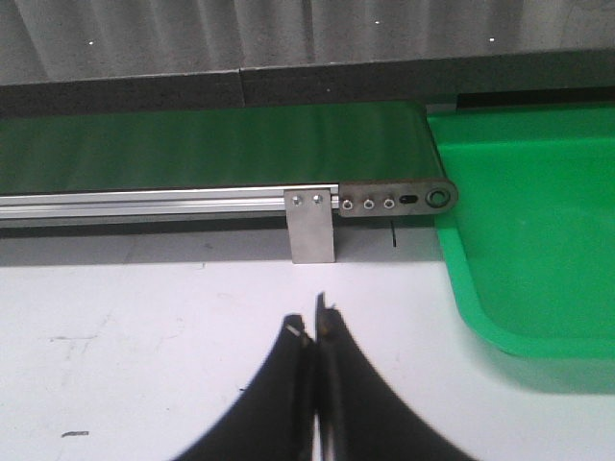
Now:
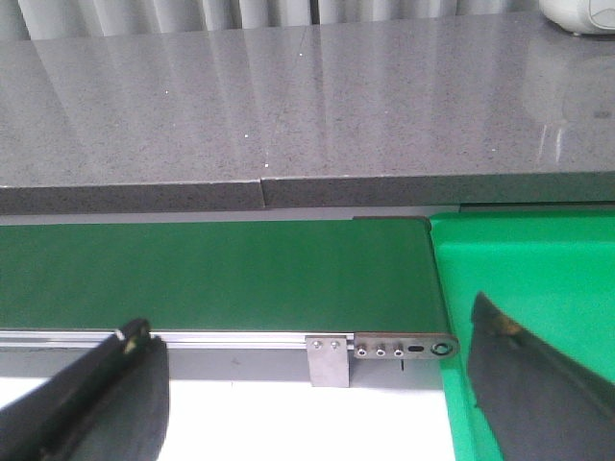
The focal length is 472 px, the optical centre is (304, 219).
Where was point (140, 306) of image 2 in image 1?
[99, 174]
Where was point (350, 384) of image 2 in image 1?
[336, 258]
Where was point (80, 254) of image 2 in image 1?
[37, 139]
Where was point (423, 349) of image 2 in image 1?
[417, 199]
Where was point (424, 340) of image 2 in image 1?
[418, 186]
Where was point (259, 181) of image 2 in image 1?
[238, 71]
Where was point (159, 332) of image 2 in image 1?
[117, 192]
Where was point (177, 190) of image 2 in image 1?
[149, 85]
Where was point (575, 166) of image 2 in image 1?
[580, 45]
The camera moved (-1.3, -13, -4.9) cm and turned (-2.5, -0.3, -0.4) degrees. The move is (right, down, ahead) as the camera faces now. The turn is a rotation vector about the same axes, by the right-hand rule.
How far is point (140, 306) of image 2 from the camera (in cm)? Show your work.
Same point in image 1: (99, 174)
Lens distortion: small
Without the rotation = (99, 174) rotated by (2.5, 0.3, 0.4) degrees = (101, 152)
Shift in y = 152 − 306 = -154 px
Pixels from centre = 152 − 219 = -67 px
Depth = (focal length × move down − pixels from centre × move ahead) ÷ shift = (472 × (-13) − (-67) × (-4.9)) ÷ (-154) = (-6136 − 328.3) ÷ (-154) = -6464.3 ÷ (-154) = 42.0 cm
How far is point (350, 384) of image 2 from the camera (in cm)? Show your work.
Same point in image 1: (336, 258)
Lens distortion: small
Without the rotation = (336, 258) rotated by (2.5, 0.3, 0.4) degrees = (338, 238)
Shift in y = 238 − 384 = -146 px
Pixels from centre = 238 − 219 = 19 px
Depth = (focal length × move down − pixels from centre × move ahead) ÷ shift = (472 × (-13) − 19 × (-4.9)) ÷ (-146) = (-6136 − (-93.1)) ÷ (-146) = -6042.9 ÷ (-146) = 41.4 cm
